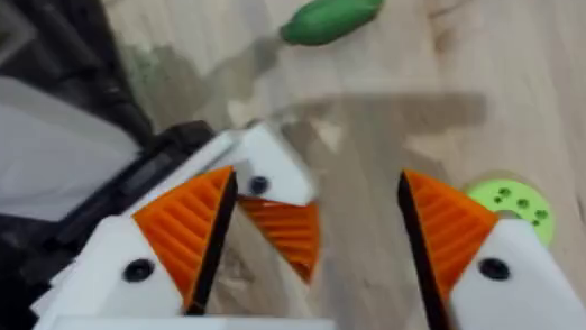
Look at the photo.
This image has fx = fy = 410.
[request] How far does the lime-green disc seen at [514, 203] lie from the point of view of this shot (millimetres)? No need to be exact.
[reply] 359 millimetres
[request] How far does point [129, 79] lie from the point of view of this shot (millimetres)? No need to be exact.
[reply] 410 millimetres
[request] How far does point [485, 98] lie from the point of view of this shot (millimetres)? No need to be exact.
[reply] 367 millimetres
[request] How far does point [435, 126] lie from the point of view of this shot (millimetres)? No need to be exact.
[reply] 377 millimetres
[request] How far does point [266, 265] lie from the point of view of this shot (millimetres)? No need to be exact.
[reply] 422 millimetres
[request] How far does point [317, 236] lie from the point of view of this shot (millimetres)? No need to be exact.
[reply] 239 millimetres
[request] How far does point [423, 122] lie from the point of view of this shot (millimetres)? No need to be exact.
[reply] 378 millimetres
